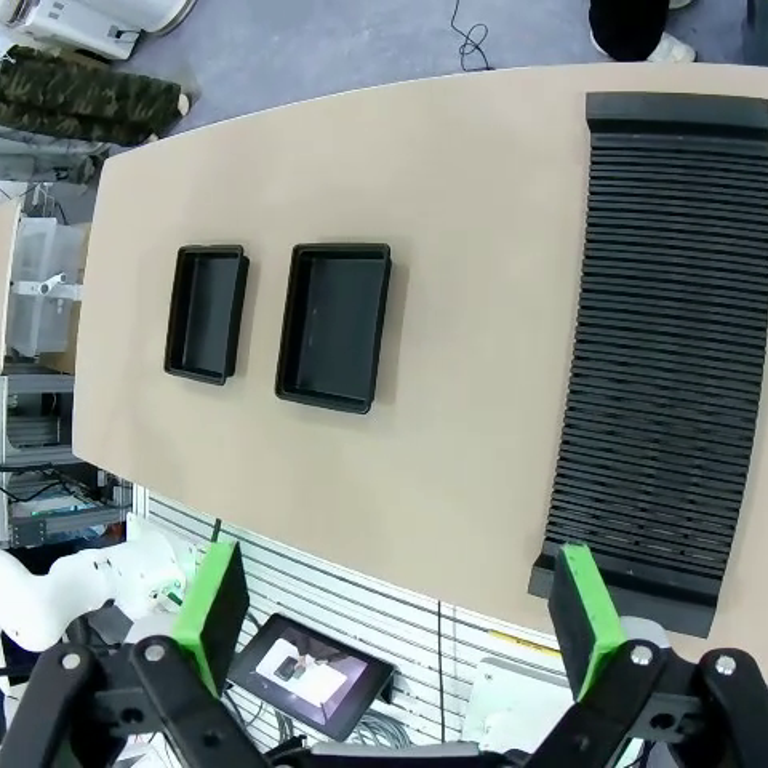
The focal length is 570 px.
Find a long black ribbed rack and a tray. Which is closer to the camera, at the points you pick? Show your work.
Long black ribbed rack: pixel (666, 375), depth ≈ 46.9 cm
Tray: pixel (328, 364), depth ≈ 68.6 cm
Compare the depths: 46.9 < 68.6
Closer to the camera: long black ribbed rack
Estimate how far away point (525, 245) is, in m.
0.557
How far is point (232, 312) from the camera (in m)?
0.743
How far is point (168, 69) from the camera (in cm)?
224.1
